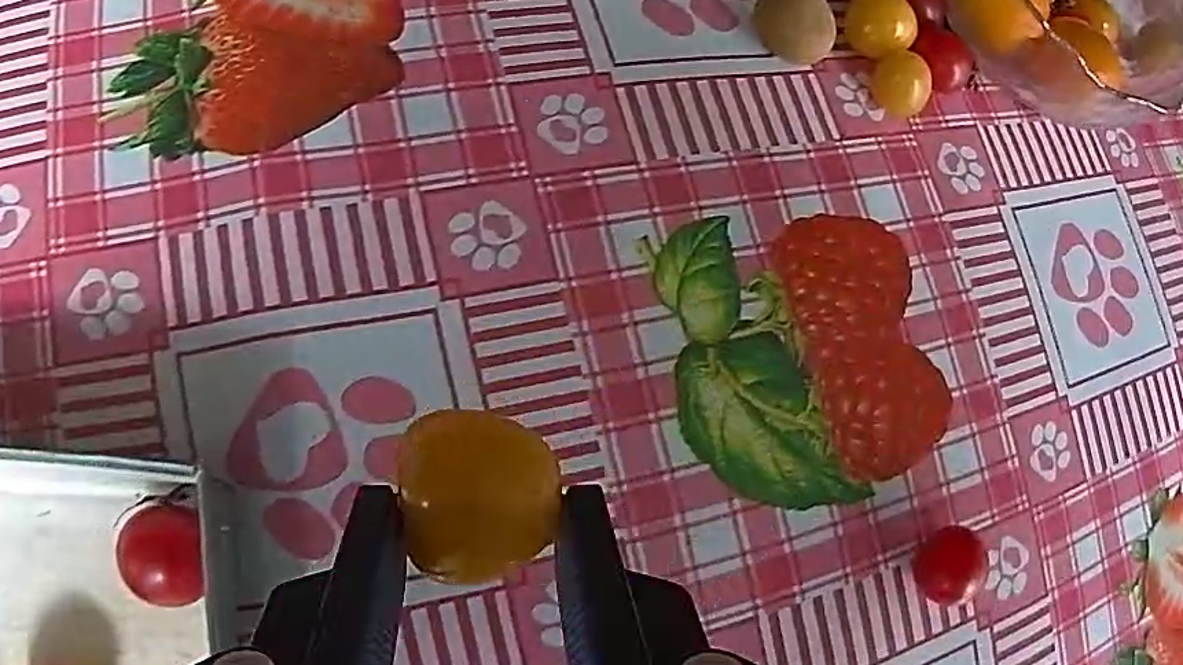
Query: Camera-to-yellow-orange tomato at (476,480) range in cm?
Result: about 11.5 centimeters
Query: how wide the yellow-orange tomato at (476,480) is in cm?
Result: about 2.3 centimeters
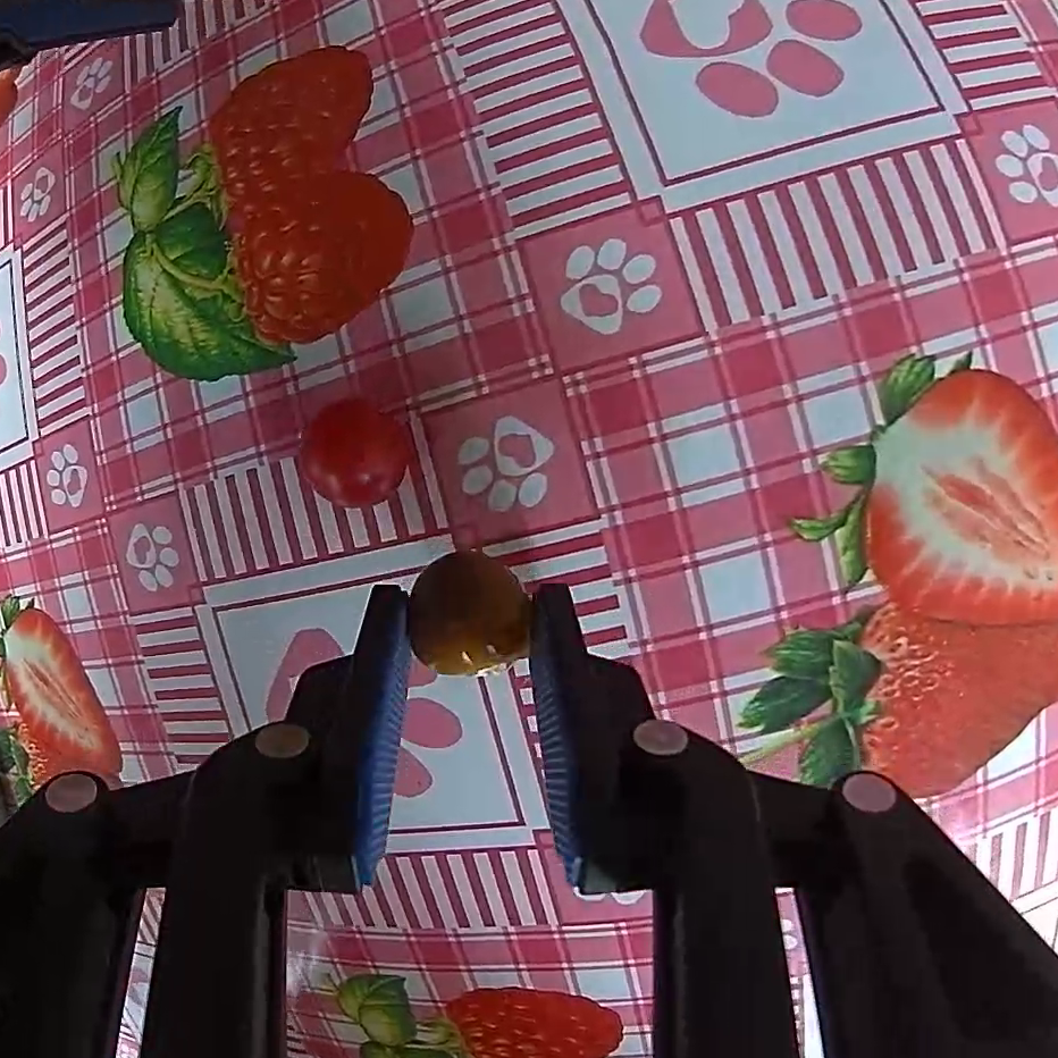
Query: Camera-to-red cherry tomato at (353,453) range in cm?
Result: about 13.1 centimeters
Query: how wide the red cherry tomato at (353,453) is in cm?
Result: about 2.1 centimeters
